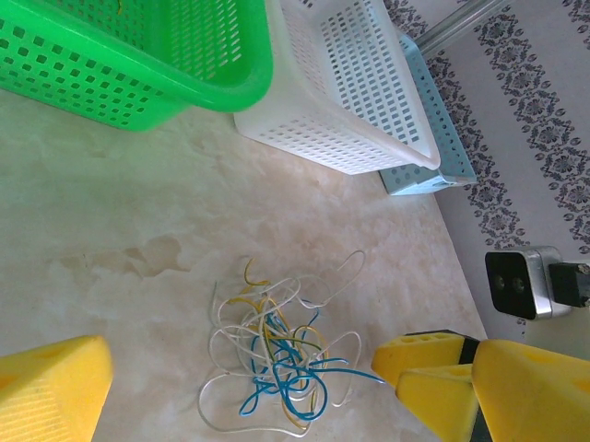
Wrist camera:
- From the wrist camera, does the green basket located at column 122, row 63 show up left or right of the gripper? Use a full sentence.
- From the hand's current position, the green basket located at column 122, row 63 is to the left.
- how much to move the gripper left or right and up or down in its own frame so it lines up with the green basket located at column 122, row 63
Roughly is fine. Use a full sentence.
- To center the green basket located at column 122, row 63 on the tool axis, the gripper moves 8 cm to the left and 7 cm up.
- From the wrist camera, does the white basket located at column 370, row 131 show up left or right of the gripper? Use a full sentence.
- From the hand's current position, the white basket located at column 370, row 131 is to the right.
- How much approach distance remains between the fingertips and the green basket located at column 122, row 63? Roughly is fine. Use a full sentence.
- The green basket located at column 122, row 63 lies ahead of the gripper tips, along the gripper axis, by 10 cm.
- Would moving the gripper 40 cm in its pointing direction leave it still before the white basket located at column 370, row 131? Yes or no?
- no
